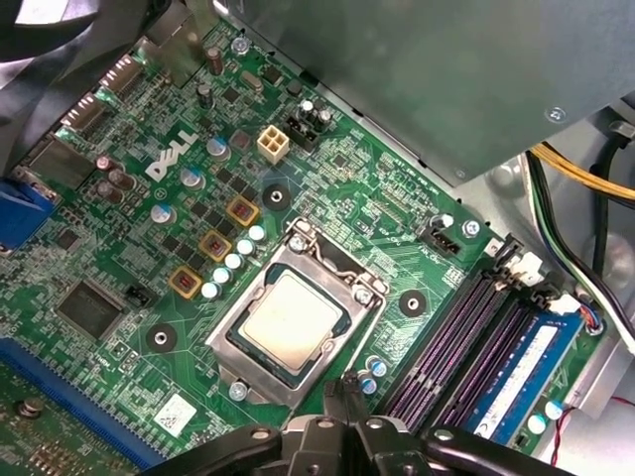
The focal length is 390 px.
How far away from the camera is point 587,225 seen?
19.6cm

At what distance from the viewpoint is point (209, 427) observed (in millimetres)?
157

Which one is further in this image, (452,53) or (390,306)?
(390,306)

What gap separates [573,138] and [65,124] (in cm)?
24.0

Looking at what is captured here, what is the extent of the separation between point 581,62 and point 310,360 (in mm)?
131

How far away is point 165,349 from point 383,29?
0.145 m

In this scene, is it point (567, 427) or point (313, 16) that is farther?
point (567, 427)

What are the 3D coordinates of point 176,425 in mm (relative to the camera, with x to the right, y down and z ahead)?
(-57, 73, 155)

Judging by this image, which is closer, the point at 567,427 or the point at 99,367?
the point at 99,367

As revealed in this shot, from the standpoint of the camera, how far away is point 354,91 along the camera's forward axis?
175 mm

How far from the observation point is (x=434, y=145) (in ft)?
0.558

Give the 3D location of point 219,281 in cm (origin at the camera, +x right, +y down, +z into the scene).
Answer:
(-3.9, 1.5, 15.7)

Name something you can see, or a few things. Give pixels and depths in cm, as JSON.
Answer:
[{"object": "grey power supply box", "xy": [446, 78], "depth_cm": 13.2}, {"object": "blue memory stick", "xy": [521, 371], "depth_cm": 15.2}, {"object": "cpu", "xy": [293, 323], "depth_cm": 16.0}]

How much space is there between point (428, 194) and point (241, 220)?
0.084 meters

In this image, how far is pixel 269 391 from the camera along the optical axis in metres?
0.157

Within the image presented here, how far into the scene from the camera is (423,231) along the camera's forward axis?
175mm

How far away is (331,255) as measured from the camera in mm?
168

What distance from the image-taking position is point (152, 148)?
6.61 inches
